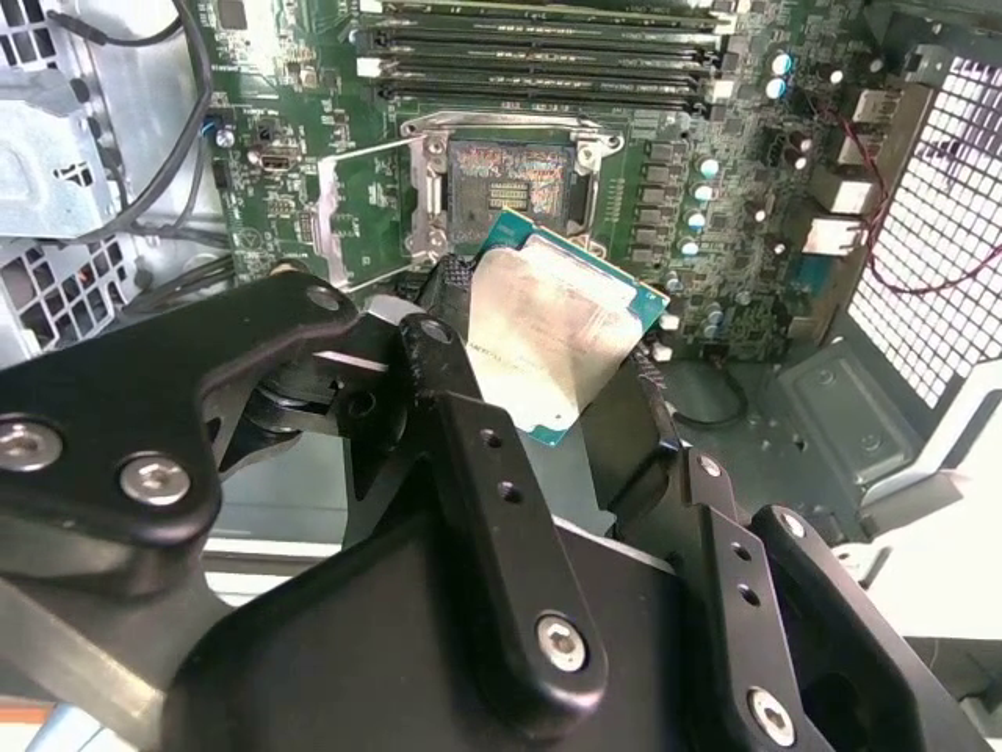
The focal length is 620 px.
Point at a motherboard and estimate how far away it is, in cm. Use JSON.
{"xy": [655, 133], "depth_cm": 28.4}
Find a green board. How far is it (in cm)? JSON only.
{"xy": [290, 86], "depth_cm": 27.6}
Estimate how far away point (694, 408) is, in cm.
32.4
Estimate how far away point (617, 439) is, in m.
0.134
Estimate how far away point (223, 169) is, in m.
0.294
